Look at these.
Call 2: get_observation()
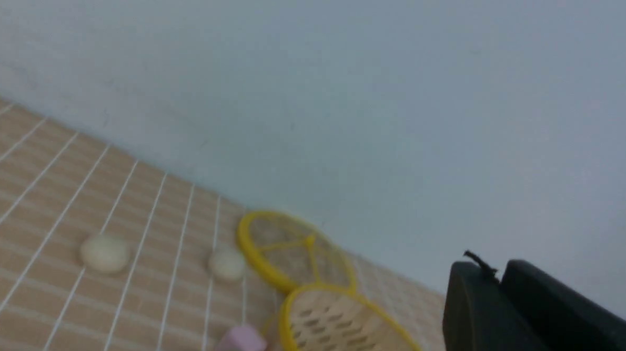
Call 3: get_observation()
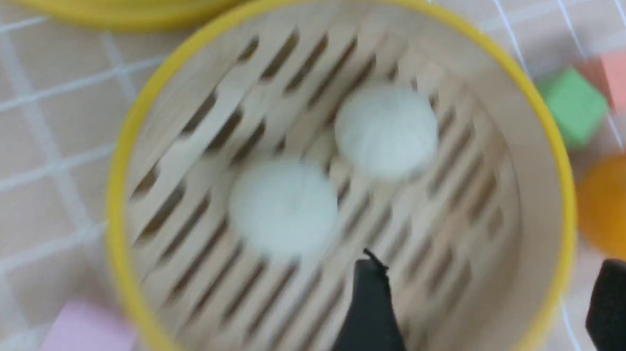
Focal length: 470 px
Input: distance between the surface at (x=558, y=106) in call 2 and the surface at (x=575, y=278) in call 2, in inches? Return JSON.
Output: {"result_in": 14}
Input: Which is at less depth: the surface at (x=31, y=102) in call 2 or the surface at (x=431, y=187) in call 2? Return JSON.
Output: {"result": "surface at (x=31, y=102) in call 2"}
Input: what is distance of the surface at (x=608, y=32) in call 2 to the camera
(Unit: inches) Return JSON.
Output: {"result_in": 26}
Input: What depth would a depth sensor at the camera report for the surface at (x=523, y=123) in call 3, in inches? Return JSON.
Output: {"result_in": 10}
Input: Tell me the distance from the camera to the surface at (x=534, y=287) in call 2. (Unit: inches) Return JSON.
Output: {"result_in": 4}
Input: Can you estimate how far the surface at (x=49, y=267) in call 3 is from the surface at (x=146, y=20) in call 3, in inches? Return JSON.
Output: {"result_in": 5}
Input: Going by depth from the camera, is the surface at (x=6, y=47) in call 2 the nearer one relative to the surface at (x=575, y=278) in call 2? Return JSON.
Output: {"result": true}
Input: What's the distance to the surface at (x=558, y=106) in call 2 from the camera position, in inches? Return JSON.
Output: {"result_in": 27}
